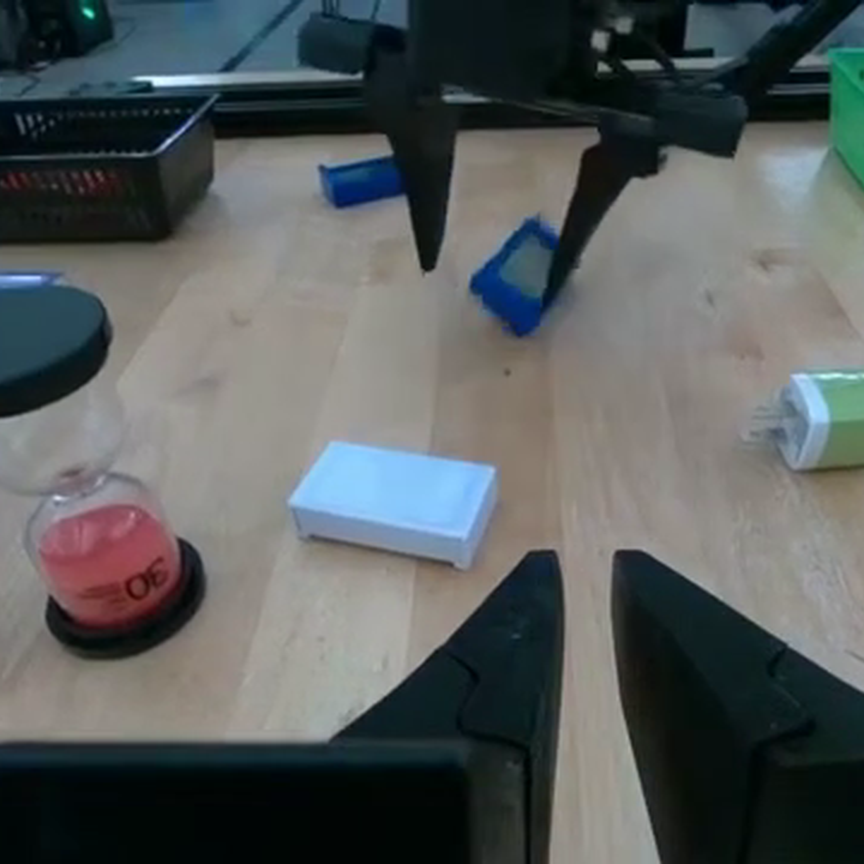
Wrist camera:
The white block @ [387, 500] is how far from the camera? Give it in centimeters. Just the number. 24.9
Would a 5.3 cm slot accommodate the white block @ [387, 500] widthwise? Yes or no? yes
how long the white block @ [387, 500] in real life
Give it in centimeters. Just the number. 6.4
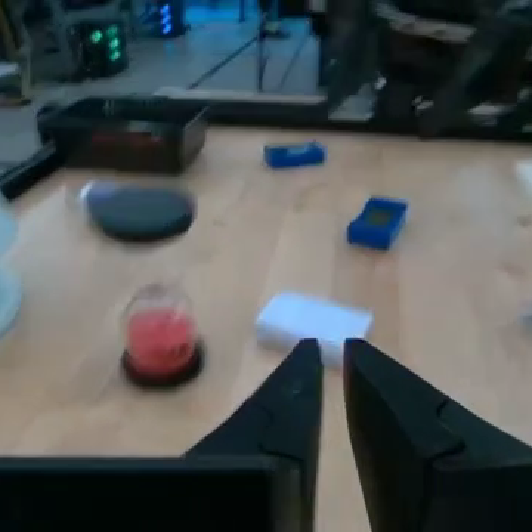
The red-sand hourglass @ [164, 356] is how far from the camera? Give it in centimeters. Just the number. 24.6
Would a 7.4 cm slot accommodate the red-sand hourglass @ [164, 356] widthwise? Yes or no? yes
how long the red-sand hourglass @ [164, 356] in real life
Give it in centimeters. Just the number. 5.4
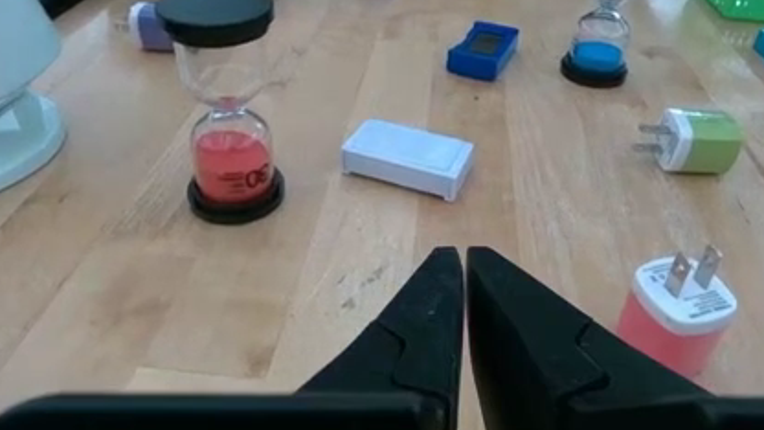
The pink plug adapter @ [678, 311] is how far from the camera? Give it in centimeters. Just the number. 19.6
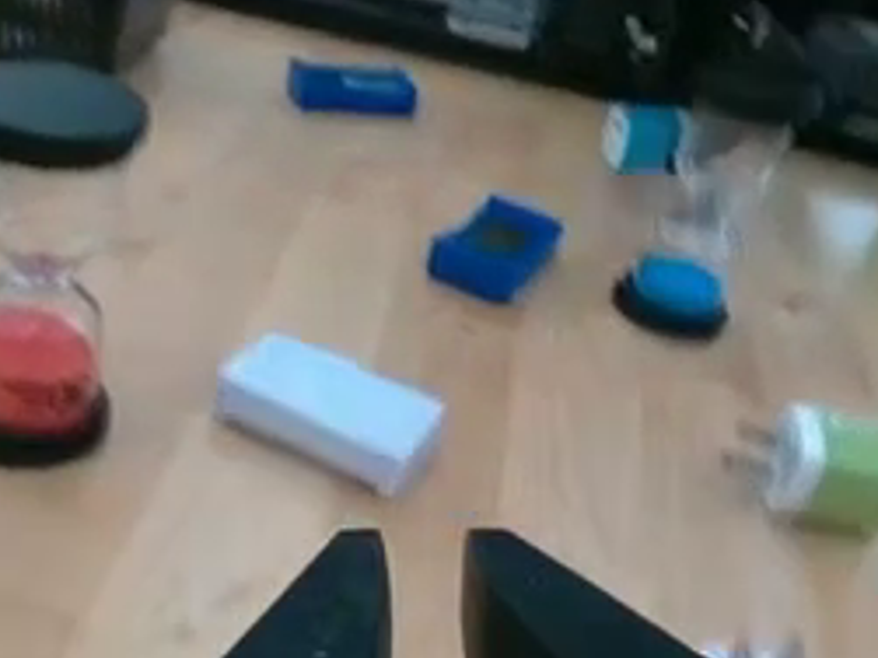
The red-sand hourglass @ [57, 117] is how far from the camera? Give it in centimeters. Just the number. 26.3
